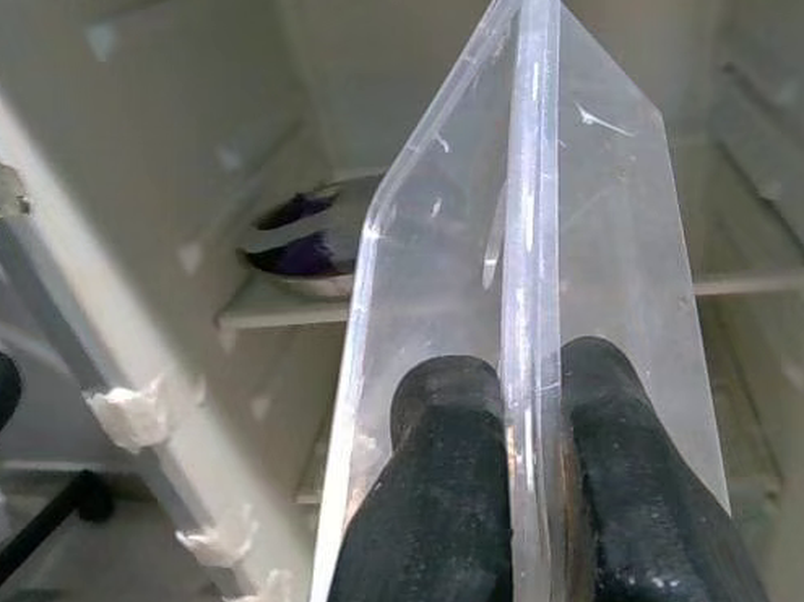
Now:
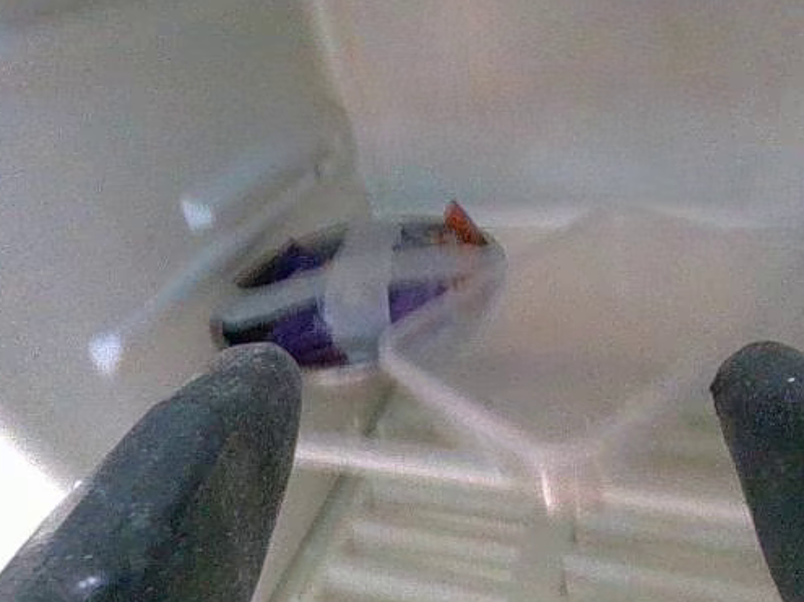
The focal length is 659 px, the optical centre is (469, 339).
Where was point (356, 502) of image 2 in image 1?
hidden
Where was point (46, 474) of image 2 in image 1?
[167, 342]
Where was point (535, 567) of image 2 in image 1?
hidden
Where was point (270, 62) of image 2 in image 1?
[262, 47]
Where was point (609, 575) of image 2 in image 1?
hidden
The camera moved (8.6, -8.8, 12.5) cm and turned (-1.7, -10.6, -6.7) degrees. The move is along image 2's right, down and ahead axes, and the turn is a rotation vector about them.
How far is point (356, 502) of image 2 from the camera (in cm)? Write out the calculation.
Match in image 1: hidden, so can't triangulate
Depth ≈ 47.0 cm
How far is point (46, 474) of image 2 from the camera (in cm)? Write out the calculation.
Match in image 1: (167, 342)
Lens distortion: small
Corrected for the turn = (167, 342) rotated by (1.7, 10.6, 6.7) degrees = (307, 297)
Disparity in x = 307 - 46 = 261 px
Pixels from centre = 307 - 469 = -162 px
Depth = (focal length * move right - pixels from centre * move ahead) / disparity = (659 * 8.6 - (-162) * 12.5) / 261 = (5667.4 - (-2025)) / 261 = 7692.4 / 261 = 29.5 cm
